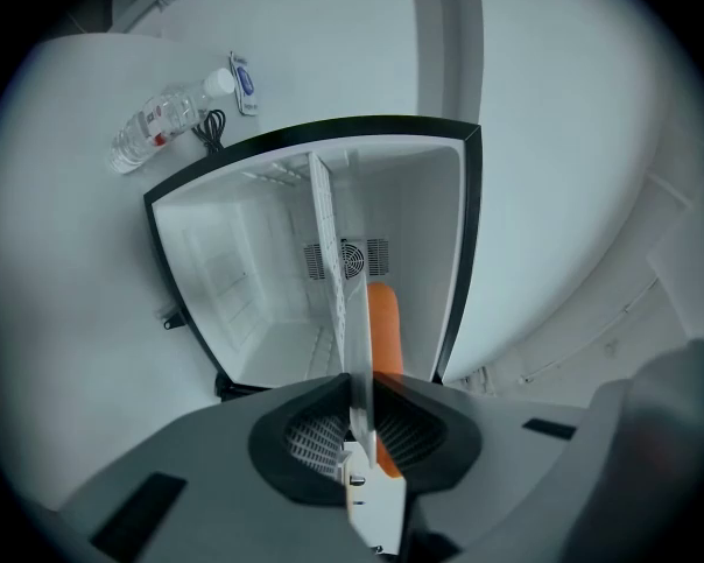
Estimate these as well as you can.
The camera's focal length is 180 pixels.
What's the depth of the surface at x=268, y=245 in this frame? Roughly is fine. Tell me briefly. Measured from the camera, the surface at x=268, y=245 is 16 inches away.
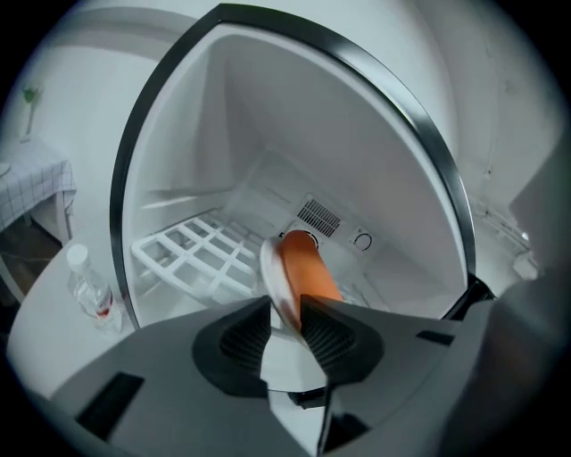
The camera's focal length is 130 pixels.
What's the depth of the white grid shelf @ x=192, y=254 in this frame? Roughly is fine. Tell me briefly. Measured from the camera, the white grid shelf @ x=192, y=254 is 4 inches away.
